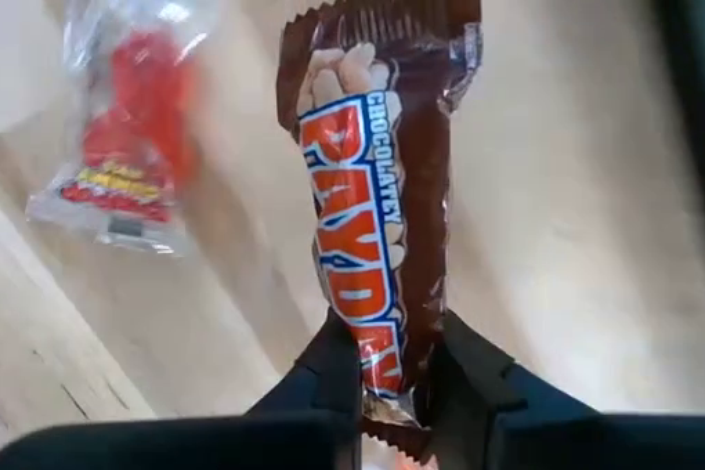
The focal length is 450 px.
Query: I need to know whether the pink candy @ (x=132, y=138) is less than 60 mm from the hand's fingertips. Answer yes or no.
Result: no
Query: Work out how the tool tip must move in its own frame to touch the brown candy bar @ (x=372, y=208). Tell me briefly.
Result: Looks like 8 mm to the left, 37 mm up and 28 mm back.
